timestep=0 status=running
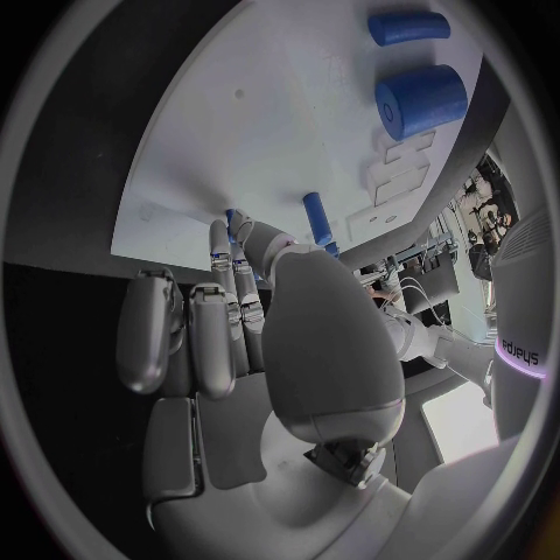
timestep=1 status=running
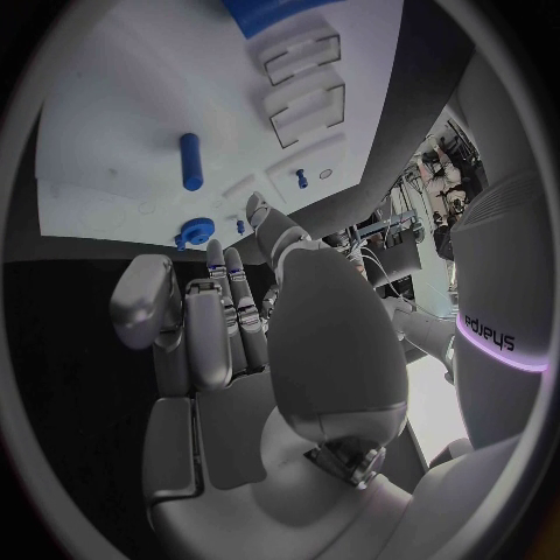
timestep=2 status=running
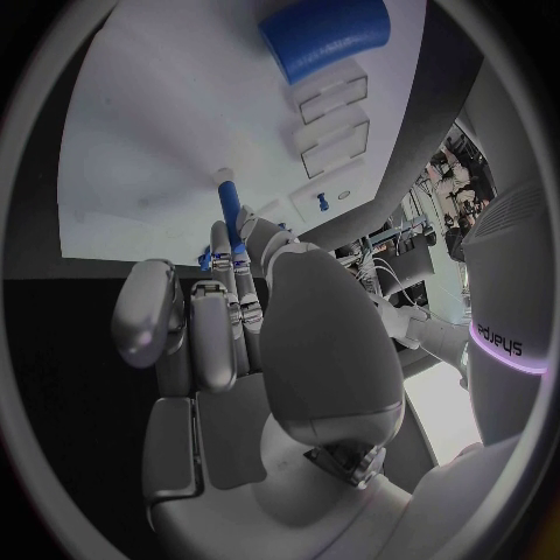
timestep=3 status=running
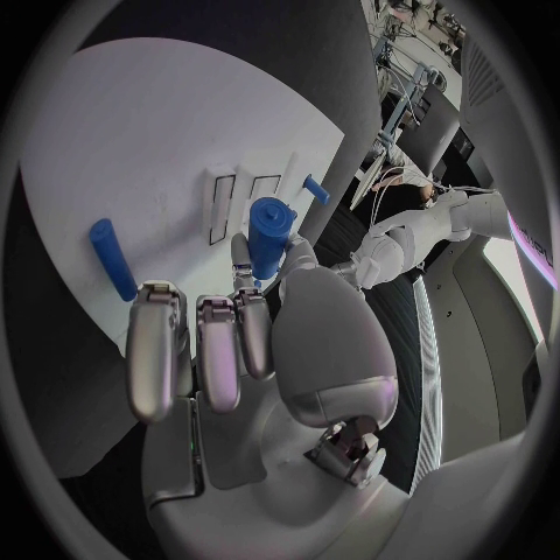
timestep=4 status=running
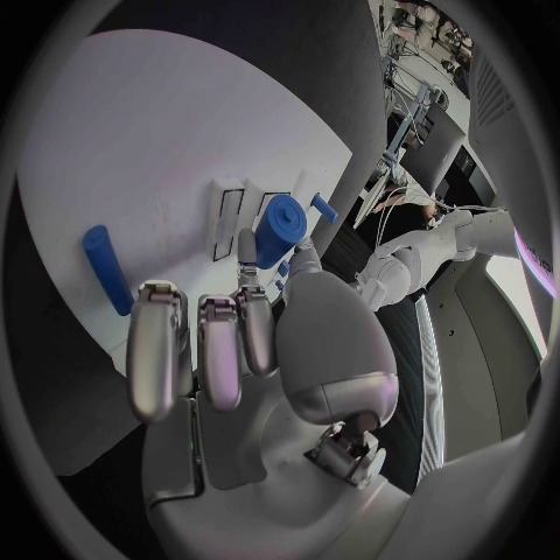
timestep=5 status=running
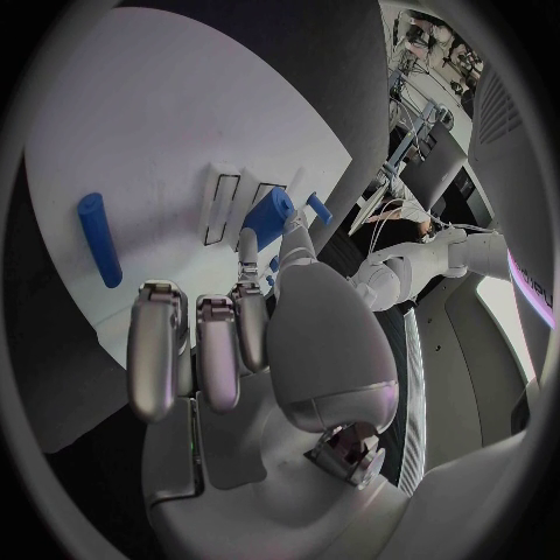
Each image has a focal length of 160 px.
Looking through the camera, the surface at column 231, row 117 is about 7.9 centimetres away.
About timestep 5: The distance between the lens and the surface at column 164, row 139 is 5.9 centimetres.
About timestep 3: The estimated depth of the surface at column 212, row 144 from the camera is 8.9 centimetres.
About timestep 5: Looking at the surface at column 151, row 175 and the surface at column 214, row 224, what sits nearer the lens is the surface at column 151, row 175.
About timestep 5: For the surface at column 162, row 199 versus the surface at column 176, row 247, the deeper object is the surface at column 176, row 247.
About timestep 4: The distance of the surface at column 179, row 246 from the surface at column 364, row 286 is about 34.4 centimetres.
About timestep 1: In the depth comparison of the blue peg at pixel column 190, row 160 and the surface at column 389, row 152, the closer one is the blue peg at pixel column 190, row 160.
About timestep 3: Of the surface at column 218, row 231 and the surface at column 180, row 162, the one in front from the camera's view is the surface at column 180, row 162.
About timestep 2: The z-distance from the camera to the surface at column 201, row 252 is 26.4 centimetres.
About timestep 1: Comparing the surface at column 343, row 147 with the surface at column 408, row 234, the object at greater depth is the surface at column 408, row 234.
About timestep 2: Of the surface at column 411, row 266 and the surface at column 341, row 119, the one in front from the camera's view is the surface at column 341, row 119.
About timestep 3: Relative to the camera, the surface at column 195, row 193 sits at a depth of 10.4 centimetres.
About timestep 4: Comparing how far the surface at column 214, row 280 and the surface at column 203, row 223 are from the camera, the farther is the surface at column 214, row 280.
